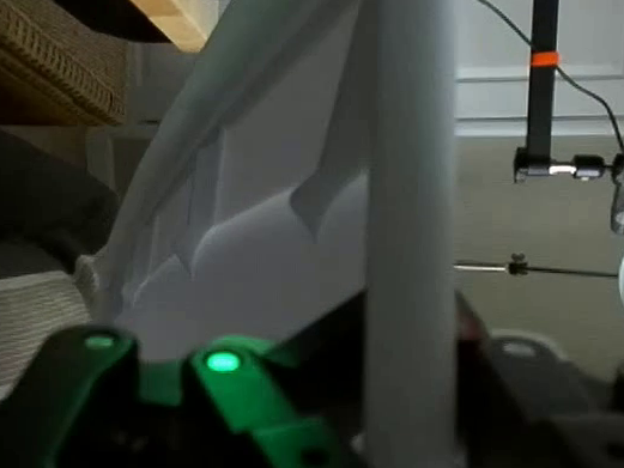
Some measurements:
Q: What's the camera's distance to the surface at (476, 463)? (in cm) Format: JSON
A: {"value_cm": 12.5}
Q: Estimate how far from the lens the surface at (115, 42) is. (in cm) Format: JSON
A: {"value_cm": 151.3}
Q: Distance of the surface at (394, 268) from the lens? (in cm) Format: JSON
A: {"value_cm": 12.7}
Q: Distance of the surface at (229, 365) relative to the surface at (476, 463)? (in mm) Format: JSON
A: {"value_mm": 37}
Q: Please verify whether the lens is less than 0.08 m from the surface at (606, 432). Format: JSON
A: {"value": false}
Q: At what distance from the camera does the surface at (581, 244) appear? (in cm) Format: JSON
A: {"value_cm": 261.3}
